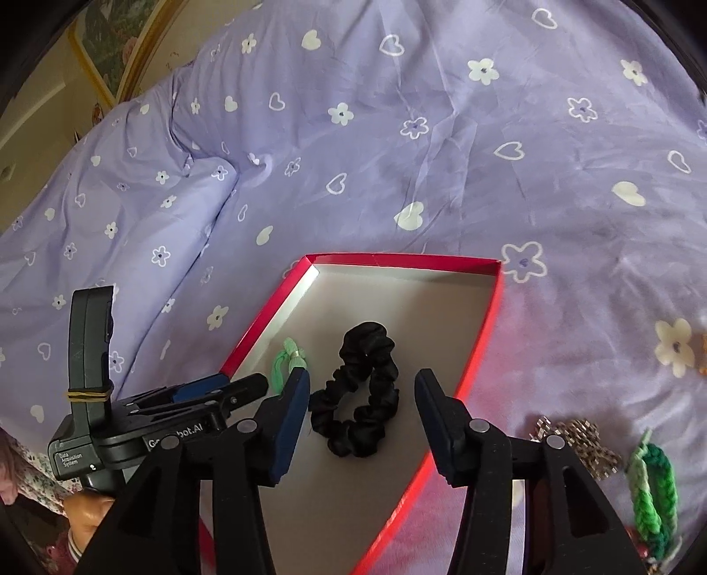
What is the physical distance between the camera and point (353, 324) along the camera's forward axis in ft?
0.772

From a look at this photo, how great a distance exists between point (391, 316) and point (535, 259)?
0.128 m

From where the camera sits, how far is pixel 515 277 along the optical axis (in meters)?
0.183

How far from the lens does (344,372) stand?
0.183m

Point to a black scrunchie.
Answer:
[360,392]

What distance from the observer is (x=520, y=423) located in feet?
0.404

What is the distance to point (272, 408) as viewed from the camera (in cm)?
8.9

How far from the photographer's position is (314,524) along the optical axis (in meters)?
0.134

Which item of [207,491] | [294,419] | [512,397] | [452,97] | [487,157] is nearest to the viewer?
[294,419]

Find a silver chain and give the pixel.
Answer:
(575,442)

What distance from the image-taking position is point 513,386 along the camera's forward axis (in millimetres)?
139

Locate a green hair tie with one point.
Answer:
[287, 363]

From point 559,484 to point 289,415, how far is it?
0.294 ft

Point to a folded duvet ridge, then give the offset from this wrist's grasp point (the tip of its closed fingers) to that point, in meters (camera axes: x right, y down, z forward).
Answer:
(133,212), offset (-0.623, -0.287, 0.397)

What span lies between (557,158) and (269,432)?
0.335 metres

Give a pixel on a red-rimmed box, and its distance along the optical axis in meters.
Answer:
[480,341], 0.143 meters

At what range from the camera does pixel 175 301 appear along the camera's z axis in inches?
18.92

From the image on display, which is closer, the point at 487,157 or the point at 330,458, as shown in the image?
the point at 330,458

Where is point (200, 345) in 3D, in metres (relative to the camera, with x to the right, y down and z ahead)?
(-0.224, 0.060, 0.338)

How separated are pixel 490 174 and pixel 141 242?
662mm

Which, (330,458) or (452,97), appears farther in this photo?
(452,97)

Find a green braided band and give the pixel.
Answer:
(654, 491)

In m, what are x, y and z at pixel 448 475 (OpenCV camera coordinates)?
(0.028, 0.053, 0.069)
